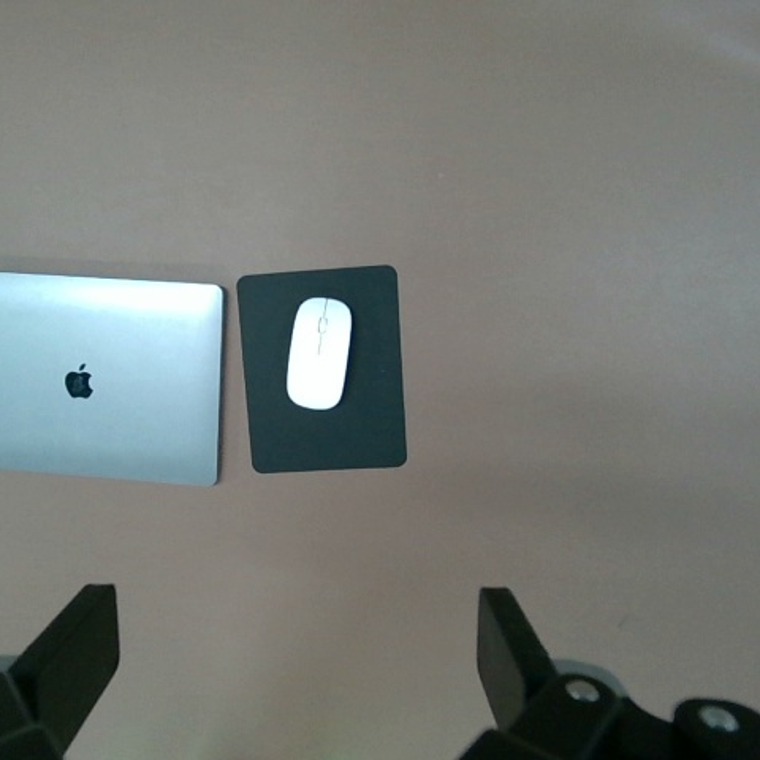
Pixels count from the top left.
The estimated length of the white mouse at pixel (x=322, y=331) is 0.11 m.
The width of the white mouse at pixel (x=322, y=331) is 0.06 m.
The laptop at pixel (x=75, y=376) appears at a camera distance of 0.64 m.
